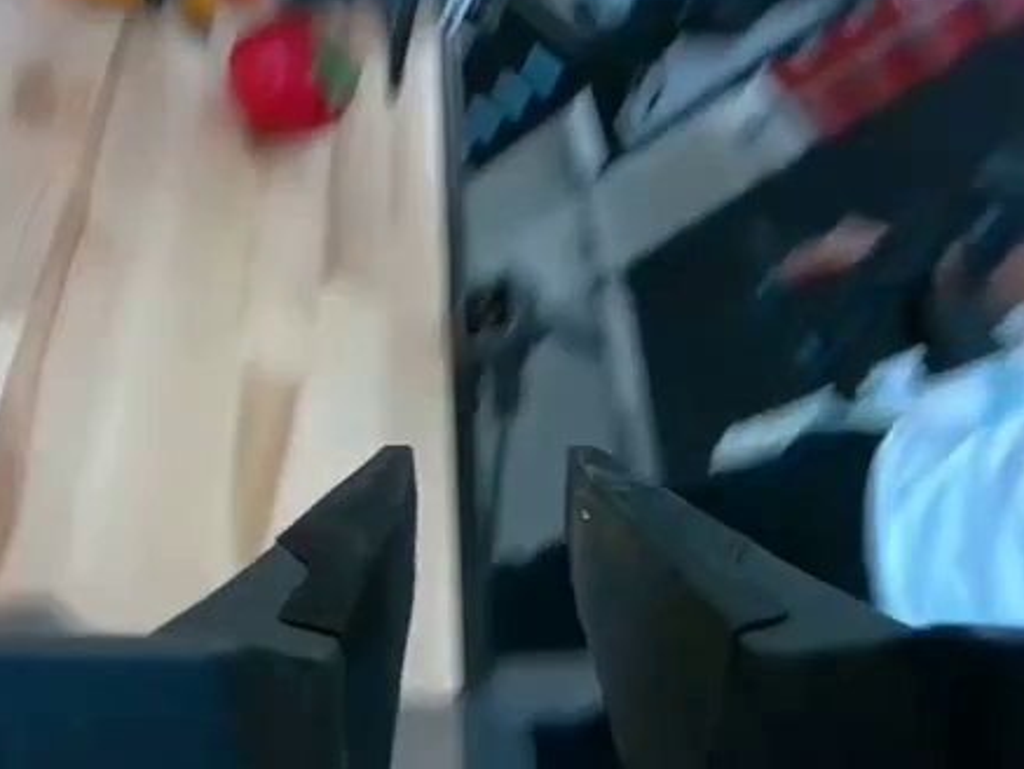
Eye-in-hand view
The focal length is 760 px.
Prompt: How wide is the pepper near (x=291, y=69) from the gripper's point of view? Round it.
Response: 6cm.

